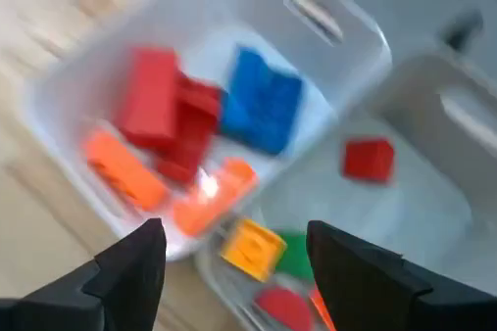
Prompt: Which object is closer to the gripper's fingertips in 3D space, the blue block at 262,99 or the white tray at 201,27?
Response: the blue block

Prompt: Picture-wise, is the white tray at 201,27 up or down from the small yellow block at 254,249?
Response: up

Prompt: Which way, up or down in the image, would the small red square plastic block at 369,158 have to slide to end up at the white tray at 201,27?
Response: up

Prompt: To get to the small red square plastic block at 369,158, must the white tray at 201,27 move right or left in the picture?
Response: right

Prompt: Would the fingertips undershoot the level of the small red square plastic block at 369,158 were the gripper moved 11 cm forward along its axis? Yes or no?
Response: yes

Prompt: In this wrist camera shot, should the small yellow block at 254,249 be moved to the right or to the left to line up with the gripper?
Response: left

